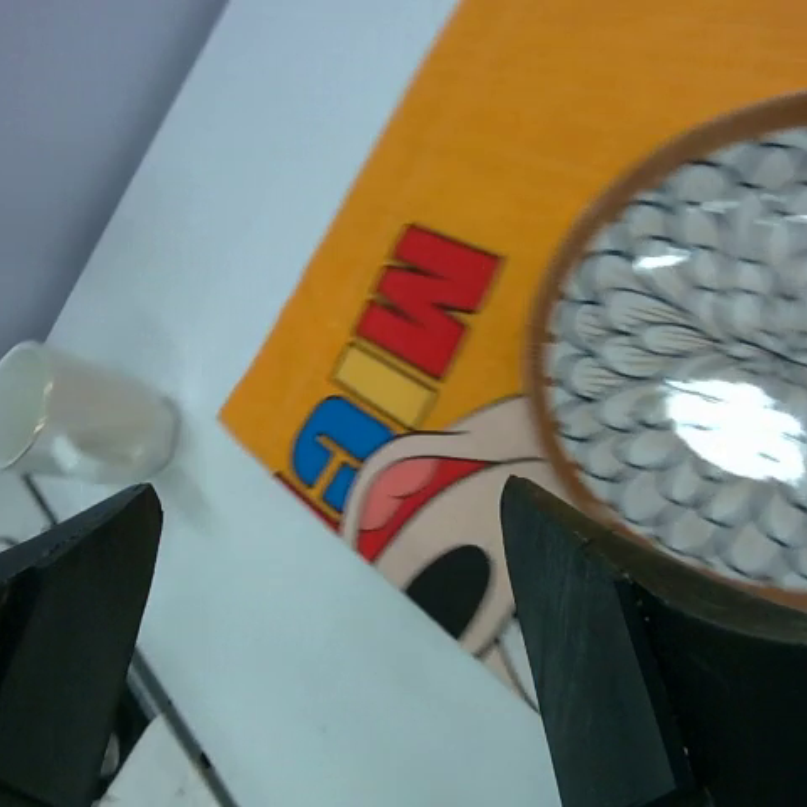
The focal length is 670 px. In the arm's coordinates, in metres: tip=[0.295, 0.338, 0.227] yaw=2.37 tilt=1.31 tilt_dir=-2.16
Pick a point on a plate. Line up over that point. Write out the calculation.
Plate: at (720, 387)
Going straight down, the gripper lands at: (589, 581)
Offset right in the image ≈ 0.069 m
Offset up in the image ≈ 0.074 m
Image right, in the arm's axes = (cos(yaw), sin(yaw)) = (cos(2.37), sin(2.37)) = (-0.717, 0.697)
Image up, in the arm's axes = (-sin(yaw), cos(yaw)) = (-0.697, -0.717)
Move = offset right × image right + offset up × image up = 0.069 × (-0.717, 0.697) + 0.074 × (-0.697, -0.717) = (-0.101, -0.005) m
New position = tip + move = (0.295, 0.338) + (-0.101, -0.005) = (0.194, 0.333) m
Length of the move = √((-0.101)² + (-0.005)²) = 0.101 m
Lined up before the move (within 0.02 m)? 0.101 ≥ 0.02, so no
